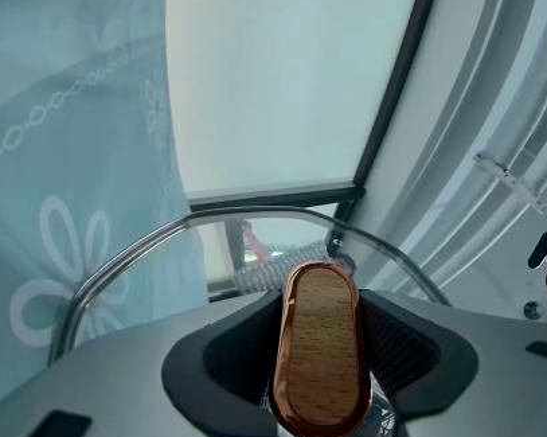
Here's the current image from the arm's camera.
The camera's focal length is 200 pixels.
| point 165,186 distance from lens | 0.458 m. |
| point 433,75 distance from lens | 0.623 m. |
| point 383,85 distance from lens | 0.861 m. |
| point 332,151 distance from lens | 1.134 m. |
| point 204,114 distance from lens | 0.828 m. |
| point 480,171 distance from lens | 0.665 m. |
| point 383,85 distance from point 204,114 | 0.953 m. |
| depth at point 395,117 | 0.933 m. |
